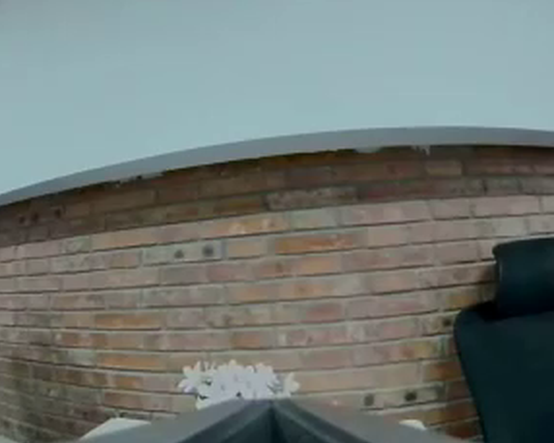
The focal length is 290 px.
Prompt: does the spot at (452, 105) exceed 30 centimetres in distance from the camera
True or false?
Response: True

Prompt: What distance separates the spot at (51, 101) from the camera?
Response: 76.5 centimetres

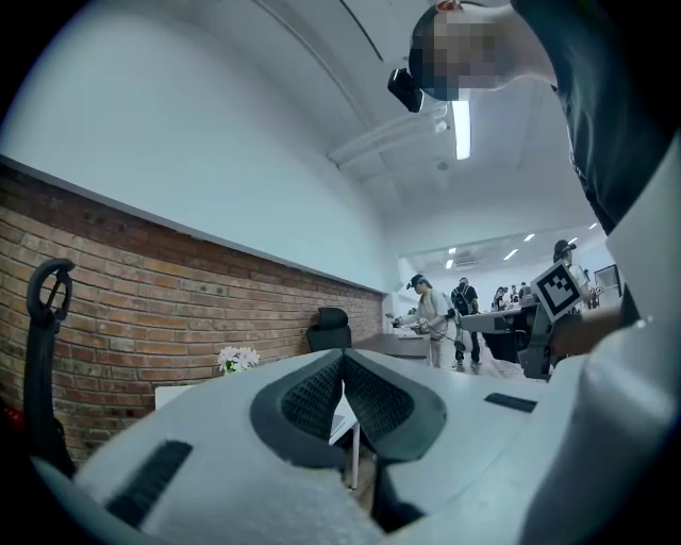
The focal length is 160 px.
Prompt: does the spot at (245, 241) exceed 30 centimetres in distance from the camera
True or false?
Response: True

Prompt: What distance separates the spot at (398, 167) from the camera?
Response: 210.8 centimetres

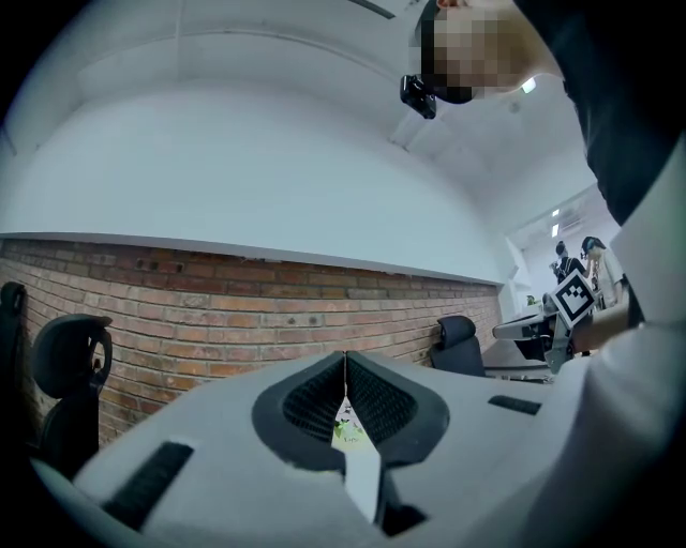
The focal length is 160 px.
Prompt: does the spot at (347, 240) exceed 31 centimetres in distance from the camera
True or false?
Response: True

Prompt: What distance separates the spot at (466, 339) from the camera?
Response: 86.7 centimetres

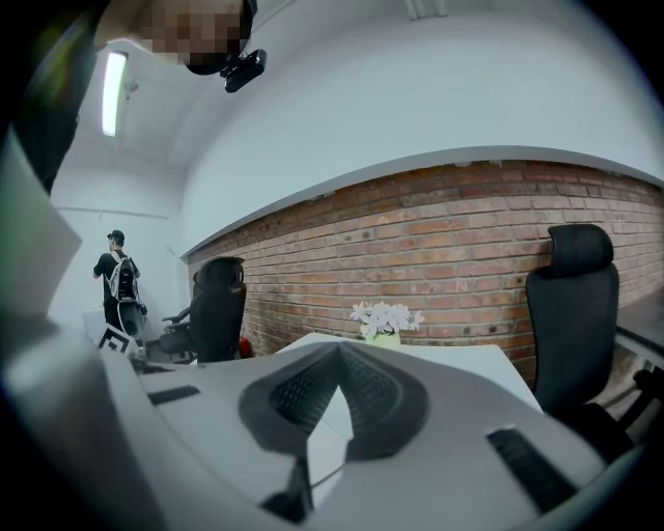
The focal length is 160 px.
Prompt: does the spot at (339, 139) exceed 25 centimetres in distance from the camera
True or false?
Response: True

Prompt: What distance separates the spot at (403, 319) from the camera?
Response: 46.8 centimetres

